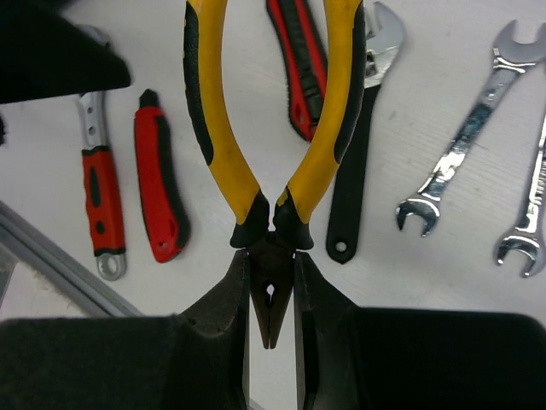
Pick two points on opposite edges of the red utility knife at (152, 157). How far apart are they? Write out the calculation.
Actual size ≈ 15.3 cm
Opposite edges: (140, 97), (174, 257)
Apparent size = √((174 - 140)² + (257 - 97)²) = 164 px
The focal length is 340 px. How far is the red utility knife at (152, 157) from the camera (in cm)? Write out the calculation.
Depth = focal length · actual size / apparent size = 340 · 15.3 / 164 = 31.7 cm
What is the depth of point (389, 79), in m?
0.246
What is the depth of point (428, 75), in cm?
23.7
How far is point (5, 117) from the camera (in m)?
0.387
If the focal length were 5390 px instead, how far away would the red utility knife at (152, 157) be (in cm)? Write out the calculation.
Depth = focal length · actual size / apparent size = 5390 · 15.3 / 164 = 502.8 cm
